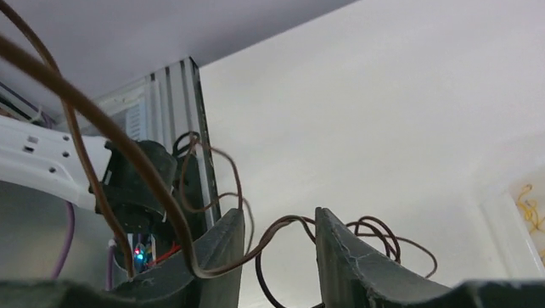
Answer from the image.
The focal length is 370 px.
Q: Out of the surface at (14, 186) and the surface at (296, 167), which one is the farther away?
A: the surface at (14, 186)
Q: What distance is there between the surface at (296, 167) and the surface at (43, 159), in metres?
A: 0.275 m
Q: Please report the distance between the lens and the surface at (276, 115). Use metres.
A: 0.527 m
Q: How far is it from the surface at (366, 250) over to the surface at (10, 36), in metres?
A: 0.663 m
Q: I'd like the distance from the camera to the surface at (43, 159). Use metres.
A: 0.337 m
